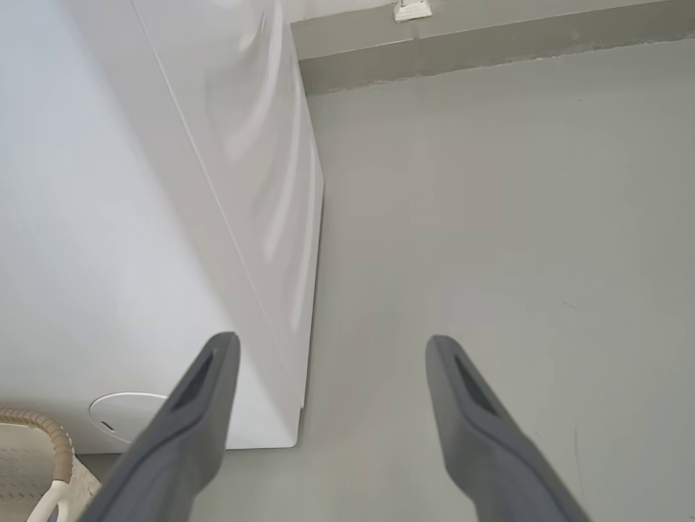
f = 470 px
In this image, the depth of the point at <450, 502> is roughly 374 mm.
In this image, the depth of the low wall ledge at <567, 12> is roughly 842 mm.
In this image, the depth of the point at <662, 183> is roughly 601 mm.
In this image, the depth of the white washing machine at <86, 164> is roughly 203 mm.
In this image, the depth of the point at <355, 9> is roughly 972 mm.
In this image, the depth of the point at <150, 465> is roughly 69 mm.
